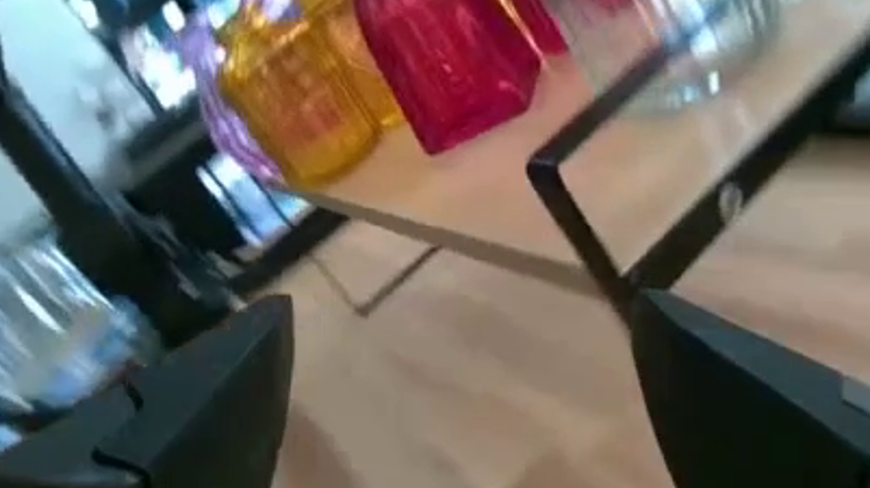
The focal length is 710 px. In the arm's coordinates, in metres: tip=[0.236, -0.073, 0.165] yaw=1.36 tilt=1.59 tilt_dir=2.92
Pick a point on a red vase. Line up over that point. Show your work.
Red vase: pixel (456, 57)
Going straight down, the gripper lands: below the image
Gap right in the image ≈ 0.019 m
Gap up in the image ≈ 0.195 m
Image right, in the arm's axes = (cos(yaw), sin(yaw)) = (cos(1.36), sin(1.36)) = (0.209, 0.978)
Image up, in the arm's axes = (-sin(yaw), cos(yaw)) = (-0.978, 0.209)
Move = gap right * image right + gap up * image up = 0.019 * (0.209, 0.978) + 0.195 * (-0.978, 0.209) = (-0.187, 0.059) m
Target = tip + move = (0.236, -0.073) + (-0.187, 0.059) = (0.049, -0.014) m
Distance to move = sqrt((-0.187)^2 + 0.059^2) = 0.196 m
Lined up before the move (within 0.02 m)? 0.196 >= 0.02, so no
